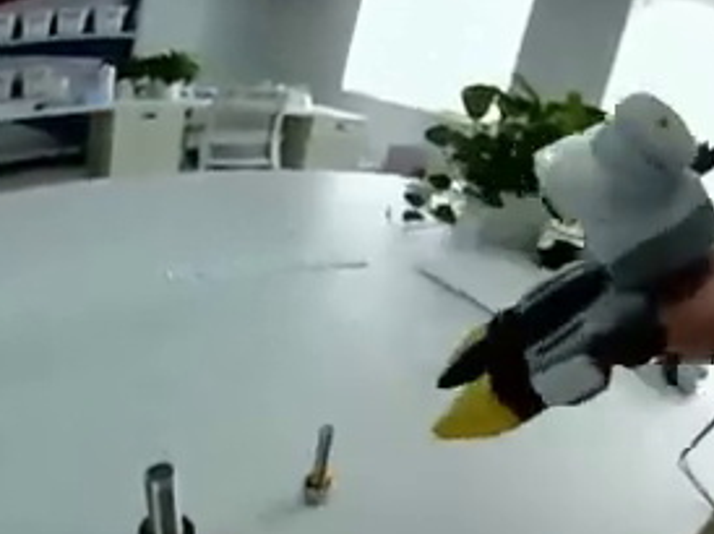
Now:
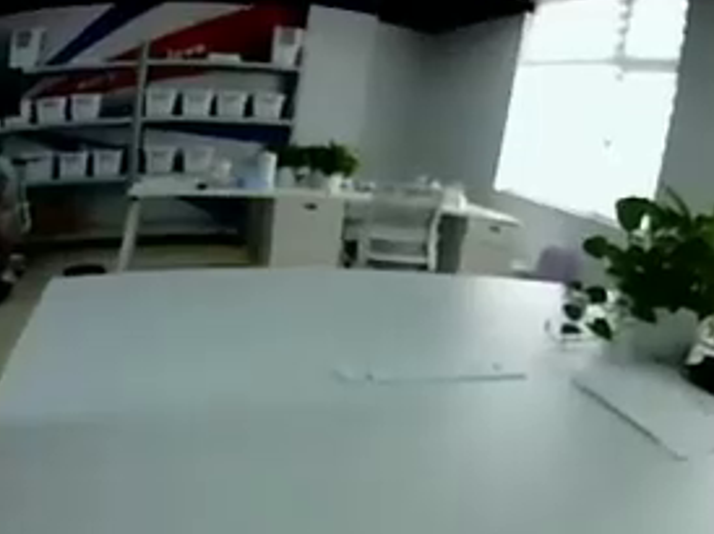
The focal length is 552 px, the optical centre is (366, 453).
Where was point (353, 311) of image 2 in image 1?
[189, 213]
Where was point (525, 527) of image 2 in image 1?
[361, 411]
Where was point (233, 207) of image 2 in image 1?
[73, 125]
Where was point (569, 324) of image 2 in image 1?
[411, 211]
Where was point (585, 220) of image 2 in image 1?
[435, 116]
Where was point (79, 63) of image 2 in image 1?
out of view
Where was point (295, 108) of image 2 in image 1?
[138, 20]
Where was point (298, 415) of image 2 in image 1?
[126, 322]
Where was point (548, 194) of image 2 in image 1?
[398, 93]
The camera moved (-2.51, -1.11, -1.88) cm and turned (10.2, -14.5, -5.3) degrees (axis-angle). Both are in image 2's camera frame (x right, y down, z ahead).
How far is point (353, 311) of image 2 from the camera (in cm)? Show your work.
Match in image 1: (189, 213)
Lens distortion: too large to triangulate
Depth ≈ 97.8 cm
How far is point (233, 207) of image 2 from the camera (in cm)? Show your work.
Match in image 1: (73, 125)
Lens distortion: too large to triangulate
Depth ≈ 503.3 cm
